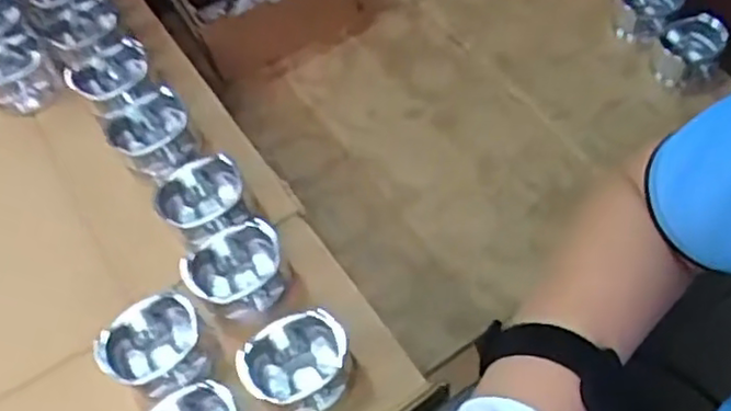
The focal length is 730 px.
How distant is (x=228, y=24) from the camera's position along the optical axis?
2.722 ft

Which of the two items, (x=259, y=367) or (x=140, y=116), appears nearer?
(x=259, y=367)

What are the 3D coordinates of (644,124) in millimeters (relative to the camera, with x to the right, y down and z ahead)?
(310, -90, 799)

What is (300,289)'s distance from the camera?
23.42 inches

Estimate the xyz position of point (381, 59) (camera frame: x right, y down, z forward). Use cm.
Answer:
(2.0, -17.3, 87.0)

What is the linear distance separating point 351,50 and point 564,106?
264mm

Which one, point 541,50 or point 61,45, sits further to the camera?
point 541,50

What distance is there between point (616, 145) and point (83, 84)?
0.555 m

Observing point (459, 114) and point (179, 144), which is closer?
point (179, 144)

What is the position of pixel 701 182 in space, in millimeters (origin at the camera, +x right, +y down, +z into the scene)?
(162, -11, 346)

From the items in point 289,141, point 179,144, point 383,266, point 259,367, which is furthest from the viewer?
point 289,141

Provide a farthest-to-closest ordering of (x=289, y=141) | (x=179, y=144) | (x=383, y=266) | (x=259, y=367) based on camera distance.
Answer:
(x=289, y=141), (x=383, y=266), (x=179, y=144), (x=259, y=367)

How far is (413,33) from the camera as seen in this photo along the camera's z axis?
883mm

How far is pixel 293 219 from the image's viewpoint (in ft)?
2.086

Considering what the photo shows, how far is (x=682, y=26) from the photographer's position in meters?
0.799

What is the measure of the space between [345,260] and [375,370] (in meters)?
0.199

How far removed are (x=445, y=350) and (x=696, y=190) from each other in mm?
387

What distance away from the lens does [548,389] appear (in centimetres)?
34.7

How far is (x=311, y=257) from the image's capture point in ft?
2.005

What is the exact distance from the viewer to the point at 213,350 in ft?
1.891

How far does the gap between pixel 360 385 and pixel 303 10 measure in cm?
47.9

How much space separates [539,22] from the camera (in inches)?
33.85

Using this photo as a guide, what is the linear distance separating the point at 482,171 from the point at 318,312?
303 millimetres
